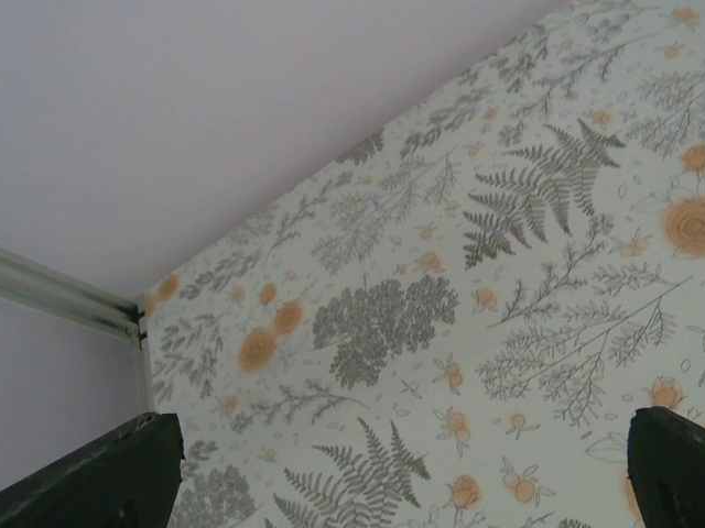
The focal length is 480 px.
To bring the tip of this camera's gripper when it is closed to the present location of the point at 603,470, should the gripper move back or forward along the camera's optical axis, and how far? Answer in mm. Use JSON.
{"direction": "forward", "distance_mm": 177}

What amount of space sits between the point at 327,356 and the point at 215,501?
146 mm

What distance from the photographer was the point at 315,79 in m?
0.437

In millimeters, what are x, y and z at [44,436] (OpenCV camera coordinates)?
(-259, 146, 423)

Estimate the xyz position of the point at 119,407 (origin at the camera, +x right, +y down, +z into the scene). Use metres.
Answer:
(-0.234, 0.145, 0.501)

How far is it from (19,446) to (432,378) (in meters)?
0.335

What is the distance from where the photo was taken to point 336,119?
18.83 inches

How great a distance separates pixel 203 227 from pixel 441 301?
0.287 m

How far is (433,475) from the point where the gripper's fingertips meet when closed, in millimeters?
254

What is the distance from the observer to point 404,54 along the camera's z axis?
445 millimetres

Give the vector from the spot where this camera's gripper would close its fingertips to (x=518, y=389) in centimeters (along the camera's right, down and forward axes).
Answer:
(10.3, 5.2, 22.1)

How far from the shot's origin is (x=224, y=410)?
43.0cm

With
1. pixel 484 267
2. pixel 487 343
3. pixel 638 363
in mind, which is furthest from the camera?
pixel 484 267

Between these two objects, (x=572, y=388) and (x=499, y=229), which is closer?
(x=572, y=388)

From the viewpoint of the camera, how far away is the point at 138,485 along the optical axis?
84 millimetres

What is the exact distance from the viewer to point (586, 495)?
27.1 centimetres

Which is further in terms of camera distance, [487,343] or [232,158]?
[232,158]

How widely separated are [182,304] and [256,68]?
0.254m

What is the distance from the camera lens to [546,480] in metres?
0.285

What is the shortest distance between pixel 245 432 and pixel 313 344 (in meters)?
0.092

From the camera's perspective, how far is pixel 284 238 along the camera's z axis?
0.487 m

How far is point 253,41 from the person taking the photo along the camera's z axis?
1.291ft

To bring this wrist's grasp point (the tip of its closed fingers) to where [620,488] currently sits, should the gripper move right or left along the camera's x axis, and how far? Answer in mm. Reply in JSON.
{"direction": "right", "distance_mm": 146}

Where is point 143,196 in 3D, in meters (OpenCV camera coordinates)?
(-0.200, -0.065, 0.476)

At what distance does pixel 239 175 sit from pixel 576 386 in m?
0.366

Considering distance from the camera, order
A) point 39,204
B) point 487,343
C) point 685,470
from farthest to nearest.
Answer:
point 39,204, point 487,343, point 685,470

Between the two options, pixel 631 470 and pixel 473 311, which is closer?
pixel 631 470
